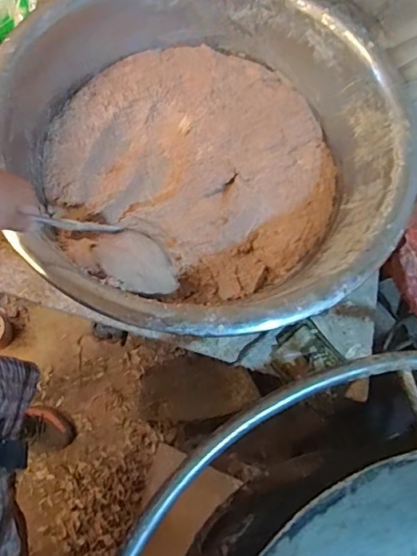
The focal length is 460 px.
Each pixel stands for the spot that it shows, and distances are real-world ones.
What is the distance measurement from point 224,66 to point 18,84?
360 millimetres

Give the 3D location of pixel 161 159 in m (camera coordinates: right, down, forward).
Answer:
(-0.083, -0.211, 0.787)

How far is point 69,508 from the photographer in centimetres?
118.9

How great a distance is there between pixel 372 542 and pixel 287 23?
2.329ft

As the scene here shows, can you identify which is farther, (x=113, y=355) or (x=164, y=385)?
(x=113, y=355)

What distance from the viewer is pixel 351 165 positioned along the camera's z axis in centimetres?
73.6

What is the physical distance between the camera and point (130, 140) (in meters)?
0.78

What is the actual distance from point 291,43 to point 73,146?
0.41 m

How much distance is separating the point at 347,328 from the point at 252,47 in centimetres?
51.4

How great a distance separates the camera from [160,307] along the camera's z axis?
20.96 inches

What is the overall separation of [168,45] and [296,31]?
0.749 feet

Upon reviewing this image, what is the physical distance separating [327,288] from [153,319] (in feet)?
0.68

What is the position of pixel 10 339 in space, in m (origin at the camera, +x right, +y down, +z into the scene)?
(-0.563, 0.172, 1.287)

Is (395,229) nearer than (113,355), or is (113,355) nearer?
(395,229)

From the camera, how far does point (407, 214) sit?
59.7 centimetres

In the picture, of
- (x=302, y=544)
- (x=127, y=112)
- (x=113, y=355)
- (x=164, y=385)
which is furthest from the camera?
(x=113, y=355)

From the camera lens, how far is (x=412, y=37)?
26.59 inches

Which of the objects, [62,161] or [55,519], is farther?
[55,519]

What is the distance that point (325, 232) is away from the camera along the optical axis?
2.398ft

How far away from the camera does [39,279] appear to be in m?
0.69

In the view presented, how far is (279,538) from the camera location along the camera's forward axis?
457 mm

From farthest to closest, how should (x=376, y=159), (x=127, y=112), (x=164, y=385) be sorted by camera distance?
1. (x=164, y=385)
2. (x=127, y=112)
3. (x=376, y=159)

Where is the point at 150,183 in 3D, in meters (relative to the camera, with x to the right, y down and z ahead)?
(-0.098, -0.160, 0.748)
